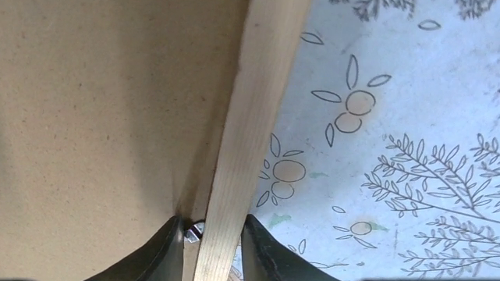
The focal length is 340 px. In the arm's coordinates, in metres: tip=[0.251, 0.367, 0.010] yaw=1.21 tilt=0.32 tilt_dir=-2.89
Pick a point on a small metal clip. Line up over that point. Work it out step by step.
Small metal clip: at (193, 233)
Where the gripper would land: (212, 222)
Error right in the image ≈ -0.008 m
Error up in the image ≈ -0.007 m
Image right, in the arm's axes = (cos(yaw), sin(yaw)) = (cos(1.21), sin(1.21)) = (0.353, 0.936)
Image up, in the arm's axes = (-sin(yaw), cos(yaw)) = (-0.936, 0.353)
Move = error right × image right + error up × image up = -0.008 × (0.353, 0.936) + (-0.007) × (-0.936, 0.353) = (0.004, -0.010) m
New position = tip + move = (0.251, 0.367) + (0.004, -0.010) = (0.255, 0.357) m
Distance to move = √(0.004² + (-0.010)²) = 0.011 m
Lined up before moving (within 0.02 m)? 0.011 < 0.02, so yes
